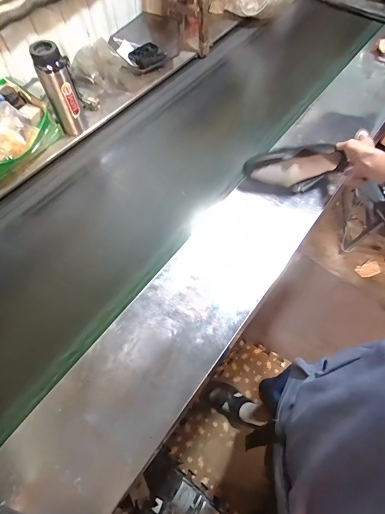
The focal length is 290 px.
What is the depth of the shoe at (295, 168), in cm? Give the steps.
Edge pixels: (244, 175), (348, 163)
Physical size across the line of sight ≈ 28.4 cm
Size in pixels = sqrt((348 - 244)^2 + (175 - 163)^2) = 105 px
Depth = focal length * physical size / size in pixels = 290 * 28.4 / 105 = 78.4 cm
